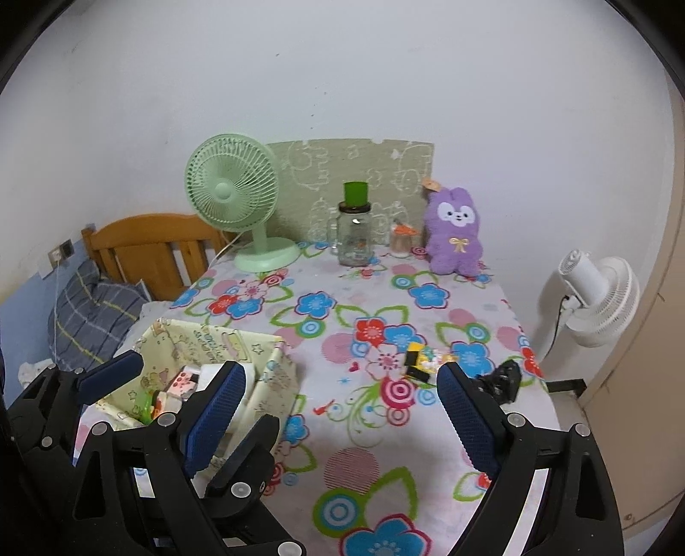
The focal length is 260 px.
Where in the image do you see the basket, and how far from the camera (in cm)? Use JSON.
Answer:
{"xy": [273, 376], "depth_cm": 24.1}

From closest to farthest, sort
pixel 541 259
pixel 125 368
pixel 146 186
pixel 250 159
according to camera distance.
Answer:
pixel 125 368, pixel 250 159, pixel 541 259, pixel 146 186

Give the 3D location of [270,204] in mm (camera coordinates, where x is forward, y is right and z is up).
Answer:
(497, -139, 179)

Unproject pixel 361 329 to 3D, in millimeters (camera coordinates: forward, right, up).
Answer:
(425, 34, -58)

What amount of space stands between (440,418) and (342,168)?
0.588 meters

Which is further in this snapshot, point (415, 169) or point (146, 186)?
point (146, 186)

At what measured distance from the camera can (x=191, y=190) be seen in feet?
1.540

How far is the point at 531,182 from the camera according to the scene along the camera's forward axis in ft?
1.724

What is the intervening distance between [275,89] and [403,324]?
637 mm

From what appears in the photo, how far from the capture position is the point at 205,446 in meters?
0.072

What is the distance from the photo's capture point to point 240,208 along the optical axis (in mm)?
477

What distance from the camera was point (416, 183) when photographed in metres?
0.605

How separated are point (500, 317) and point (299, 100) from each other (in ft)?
2.193

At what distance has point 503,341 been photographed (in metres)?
0.378

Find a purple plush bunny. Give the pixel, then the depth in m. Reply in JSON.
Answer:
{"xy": [455, 230], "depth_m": 0.533}

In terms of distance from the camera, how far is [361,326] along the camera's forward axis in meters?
0.430

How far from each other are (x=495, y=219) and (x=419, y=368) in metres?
0.522

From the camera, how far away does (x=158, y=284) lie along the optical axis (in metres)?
0.891

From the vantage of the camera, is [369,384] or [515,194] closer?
[369,384]
